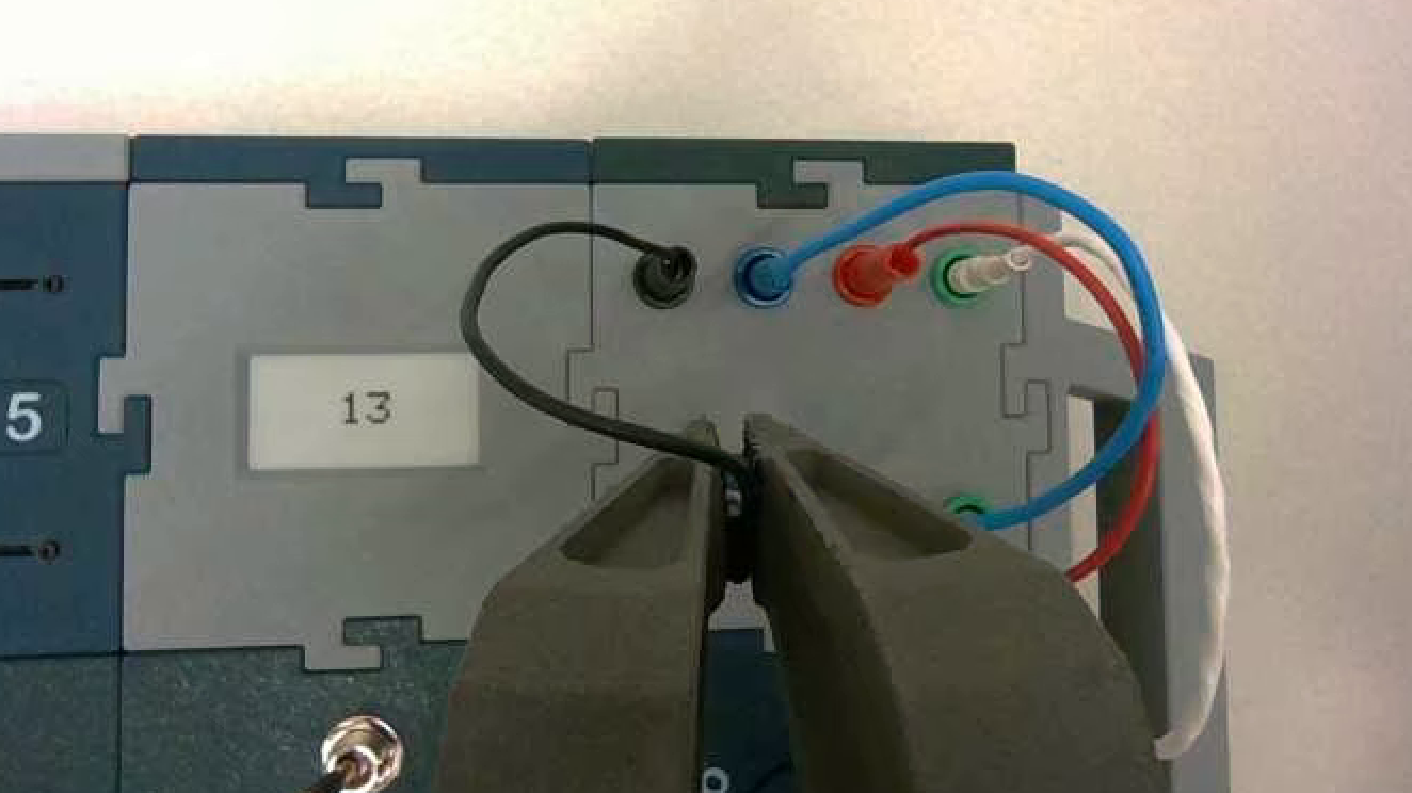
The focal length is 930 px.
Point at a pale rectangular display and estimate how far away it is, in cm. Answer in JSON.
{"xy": [372, 410], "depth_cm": 20.0}
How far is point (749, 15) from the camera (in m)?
0.302
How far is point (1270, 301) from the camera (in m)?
0.313
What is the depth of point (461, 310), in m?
0.202
